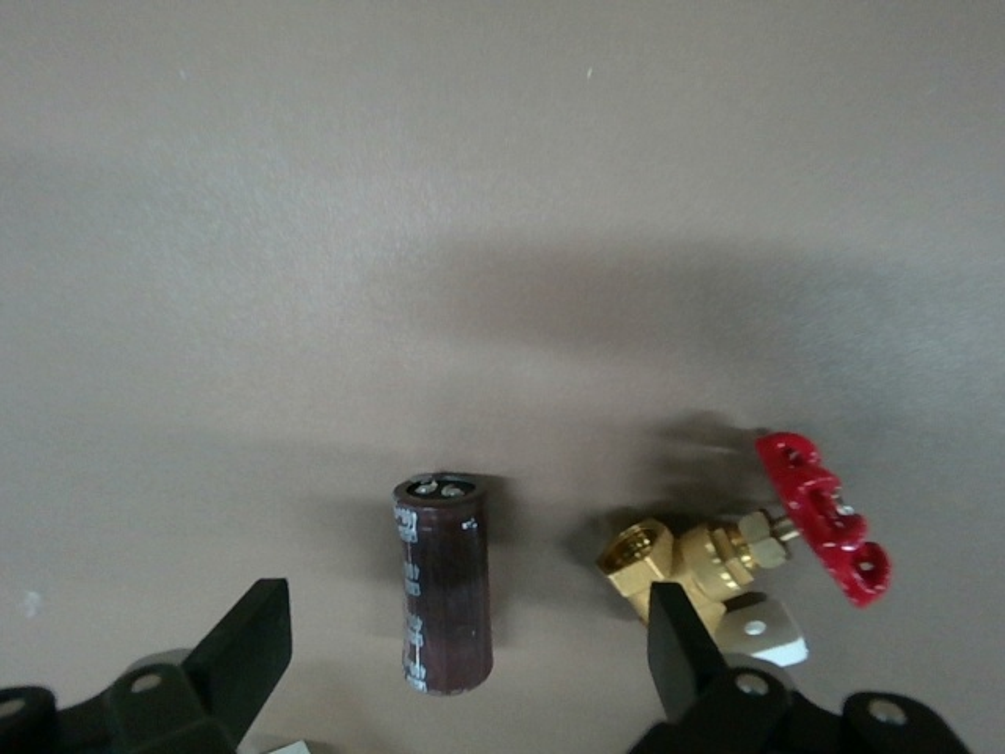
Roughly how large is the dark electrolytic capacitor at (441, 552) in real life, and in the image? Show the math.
Real size ≈ 6.7 cm
Opposite edges: (438, 473), (449, 693)
Apparent size = √((449 − 438)² + (693 − 473)²) = 220 px
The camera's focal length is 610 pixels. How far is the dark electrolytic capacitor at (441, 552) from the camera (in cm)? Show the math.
Depth = focal length × real size / apparent size = 610 × 6.7 / 220 = 18.6 cm
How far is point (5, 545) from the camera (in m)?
0.21
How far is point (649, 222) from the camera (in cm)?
18.6
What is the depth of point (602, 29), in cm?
17.8
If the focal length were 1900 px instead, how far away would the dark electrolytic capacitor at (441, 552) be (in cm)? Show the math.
Depth = focal length × real size / apparent size = 1900 × 6.7 / 220 = 57.9 cm
